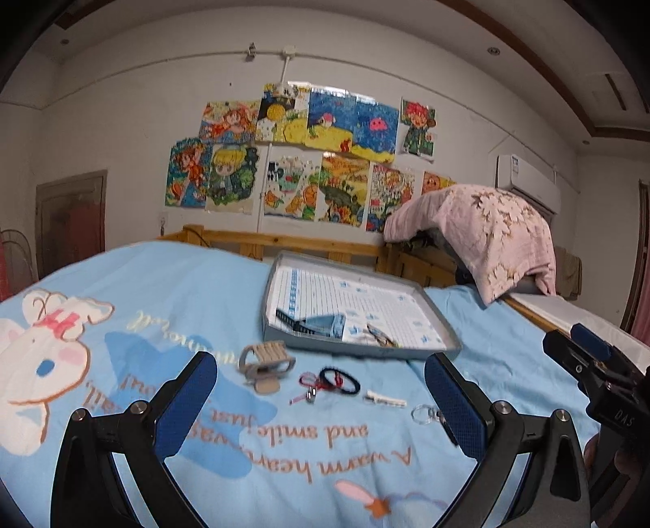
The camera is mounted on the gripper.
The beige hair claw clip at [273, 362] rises 49 mm from the bed.
